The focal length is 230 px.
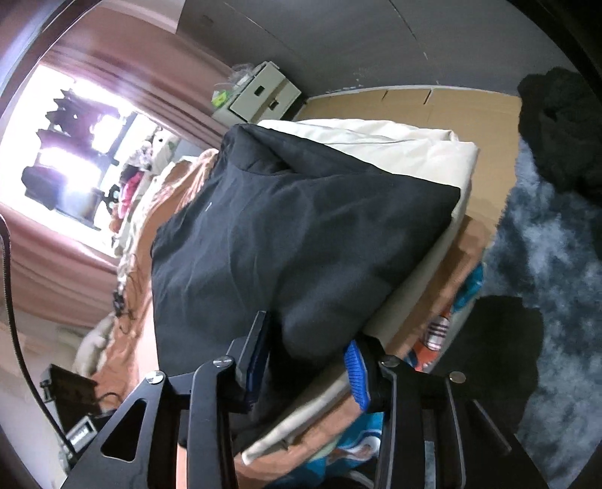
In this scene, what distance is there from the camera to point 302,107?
1331 millimetres

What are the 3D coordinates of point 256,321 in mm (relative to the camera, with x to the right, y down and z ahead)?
(-22, 29, 101)

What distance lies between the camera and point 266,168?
15.9 centimetres

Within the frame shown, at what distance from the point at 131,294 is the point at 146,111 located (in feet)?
3.928

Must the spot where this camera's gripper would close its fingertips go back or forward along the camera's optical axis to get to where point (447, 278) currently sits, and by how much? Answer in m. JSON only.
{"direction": "forward", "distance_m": 0.033}

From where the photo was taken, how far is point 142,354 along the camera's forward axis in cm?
58.9

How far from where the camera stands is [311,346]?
0.301 feet

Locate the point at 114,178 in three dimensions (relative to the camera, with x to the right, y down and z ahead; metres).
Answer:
(-1.980, -0.834, 1.710)

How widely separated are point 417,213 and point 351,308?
0.044 meters

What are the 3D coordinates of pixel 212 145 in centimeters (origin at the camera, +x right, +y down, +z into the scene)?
(-65.8, -80.0, 141.7)

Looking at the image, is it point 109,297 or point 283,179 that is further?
point 109,297

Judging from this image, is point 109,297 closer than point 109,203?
Yes

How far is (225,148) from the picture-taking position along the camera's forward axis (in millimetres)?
259

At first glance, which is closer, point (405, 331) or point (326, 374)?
point (326, 374)

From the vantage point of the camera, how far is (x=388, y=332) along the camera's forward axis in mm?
128

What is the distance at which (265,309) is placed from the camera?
10.9 centimetres

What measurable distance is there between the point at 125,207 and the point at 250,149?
6.303ft

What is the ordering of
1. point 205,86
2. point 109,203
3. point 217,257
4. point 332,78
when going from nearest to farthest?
point 217,257
point 332,78
point 205,86
point 109,203

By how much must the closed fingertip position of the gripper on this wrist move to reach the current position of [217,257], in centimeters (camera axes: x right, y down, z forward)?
(-6.1, -3.7, 2.3)

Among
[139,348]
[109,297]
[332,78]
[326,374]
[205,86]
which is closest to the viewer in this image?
[326,374]

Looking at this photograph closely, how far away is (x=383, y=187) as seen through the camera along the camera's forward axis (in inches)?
3.54

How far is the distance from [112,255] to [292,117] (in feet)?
5.582

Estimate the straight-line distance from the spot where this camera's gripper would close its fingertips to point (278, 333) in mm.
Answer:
31

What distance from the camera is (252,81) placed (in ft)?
3.415

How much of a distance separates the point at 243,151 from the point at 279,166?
60 mm

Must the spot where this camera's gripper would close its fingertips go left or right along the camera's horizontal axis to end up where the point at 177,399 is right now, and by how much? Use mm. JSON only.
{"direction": "left", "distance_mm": 44}

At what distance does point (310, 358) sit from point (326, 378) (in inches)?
1.75
